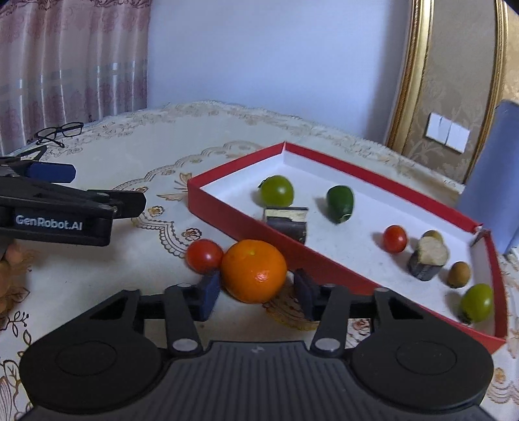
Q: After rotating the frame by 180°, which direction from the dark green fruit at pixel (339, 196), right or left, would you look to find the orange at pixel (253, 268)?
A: Right.
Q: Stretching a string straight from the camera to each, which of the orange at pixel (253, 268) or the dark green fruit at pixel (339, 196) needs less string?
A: The orange.
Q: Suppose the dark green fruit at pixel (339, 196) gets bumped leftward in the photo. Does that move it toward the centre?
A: Yes.
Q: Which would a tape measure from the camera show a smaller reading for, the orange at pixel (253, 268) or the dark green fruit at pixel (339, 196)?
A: The orange.
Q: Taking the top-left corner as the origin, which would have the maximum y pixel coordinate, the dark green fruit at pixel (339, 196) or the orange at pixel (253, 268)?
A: The orange.
